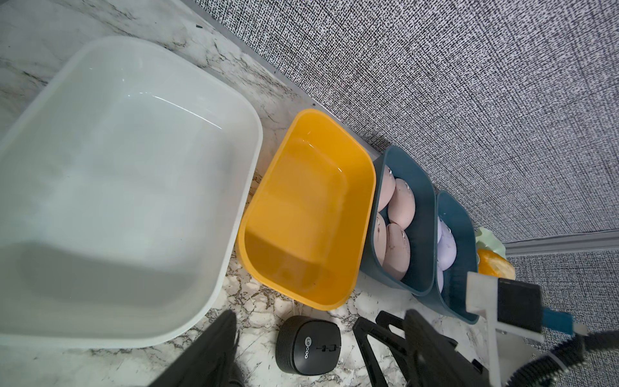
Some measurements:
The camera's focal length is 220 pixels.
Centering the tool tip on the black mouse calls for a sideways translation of one centimetre left.
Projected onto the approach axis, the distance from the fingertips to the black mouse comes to nine centimetres.
